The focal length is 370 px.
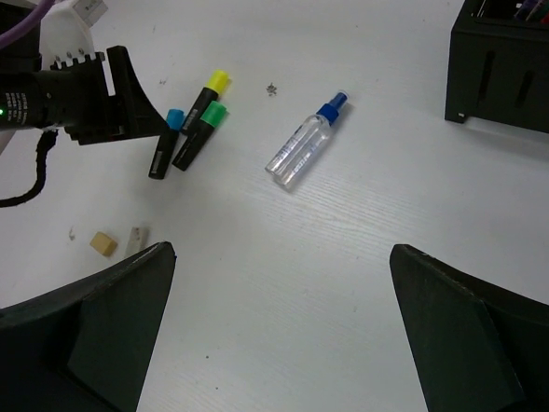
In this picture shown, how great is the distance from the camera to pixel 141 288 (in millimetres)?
119

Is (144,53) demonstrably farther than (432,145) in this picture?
Yes

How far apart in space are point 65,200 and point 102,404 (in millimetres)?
555

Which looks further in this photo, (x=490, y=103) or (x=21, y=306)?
(x=490, y=103)

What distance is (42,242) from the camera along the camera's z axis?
0.558 meters

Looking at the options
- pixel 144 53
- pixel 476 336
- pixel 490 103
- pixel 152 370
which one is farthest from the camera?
pixel 144 53

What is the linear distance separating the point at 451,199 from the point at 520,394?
32.5cm

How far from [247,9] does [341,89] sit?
0.237m

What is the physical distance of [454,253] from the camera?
345 millimetres

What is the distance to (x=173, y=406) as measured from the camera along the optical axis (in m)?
0.394

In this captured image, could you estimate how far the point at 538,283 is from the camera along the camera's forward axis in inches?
12.28

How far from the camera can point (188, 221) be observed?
470 mm

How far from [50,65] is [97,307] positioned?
382 millimetres

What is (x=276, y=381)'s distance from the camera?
36.5cm

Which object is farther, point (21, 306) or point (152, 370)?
point (152, 370)

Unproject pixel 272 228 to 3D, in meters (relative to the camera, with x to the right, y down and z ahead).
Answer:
(-0.002, 0.026, 0.423)

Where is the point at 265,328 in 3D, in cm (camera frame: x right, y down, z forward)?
(-1.0, 12.8, 38.7)

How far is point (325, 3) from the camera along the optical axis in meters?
0.513

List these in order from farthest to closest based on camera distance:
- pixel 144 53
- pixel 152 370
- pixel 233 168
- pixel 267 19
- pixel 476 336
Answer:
1. pixel 144 53
2. pixel 267 19
3. pixel 233 168
4. pixel 152 370
5. pixel 476 336

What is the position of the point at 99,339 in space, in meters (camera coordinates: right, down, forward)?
(-0.044, 0.034, 0.093)

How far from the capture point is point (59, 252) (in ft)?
1.761

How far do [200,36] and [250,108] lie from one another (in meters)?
0.189

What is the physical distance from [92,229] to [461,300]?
21.08 inches
